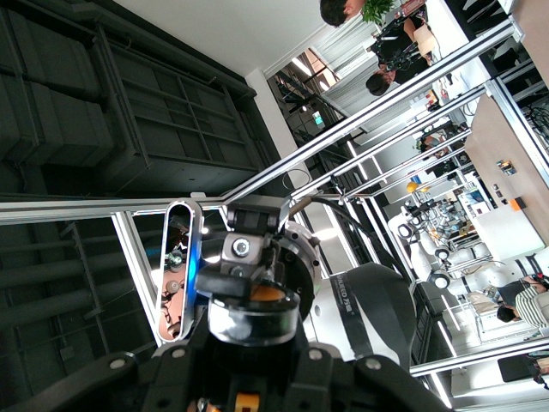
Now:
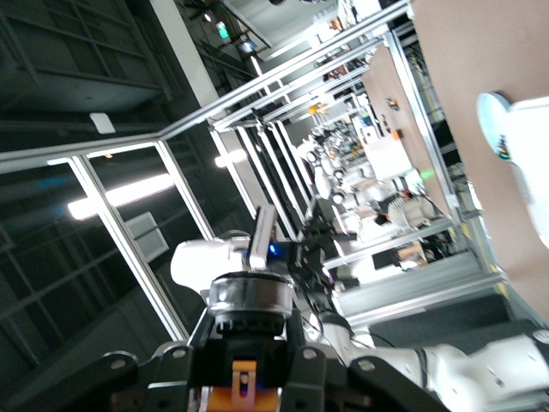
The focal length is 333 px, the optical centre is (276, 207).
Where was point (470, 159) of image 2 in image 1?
out of view
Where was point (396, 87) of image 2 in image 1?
[509, 144]
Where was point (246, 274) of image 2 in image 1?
moved
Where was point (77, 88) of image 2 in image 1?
[182, 170]
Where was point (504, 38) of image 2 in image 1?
out of view
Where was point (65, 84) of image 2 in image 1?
[172, 167]
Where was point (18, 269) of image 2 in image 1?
[102, 334]
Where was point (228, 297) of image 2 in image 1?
moved
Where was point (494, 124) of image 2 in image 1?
out of view
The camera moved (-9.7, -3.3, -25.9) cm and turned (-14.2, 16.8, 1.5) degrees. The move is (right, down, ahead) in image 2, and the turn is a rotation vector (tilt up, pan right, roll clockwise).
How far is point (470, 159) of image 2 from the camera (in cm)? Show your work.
Same point in image 1: out of view, so can't triangulate
Depth by eye: about 123.0 cm
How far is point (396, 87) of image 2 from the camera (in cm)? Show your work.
Same point in image 1: (509, 144)
Lens distortion: small
With the camera's turn undone = (509, 144) rotated by (14.2, -16.8, -1.5) degrees = (394, 64)
Parallax in y = 64 - 87 = -23 px
Pixels from centre = 64 - 207 = -143 px
Depth = (focal length * move down - pixels from centre * move ahead) / parallax = (333 * (-3.3) - (-143) * (-25.9)) / (-23) = (-1098.9 - 3703.7) / (-23) = -4802.6 / (-23) = 208.8 cm
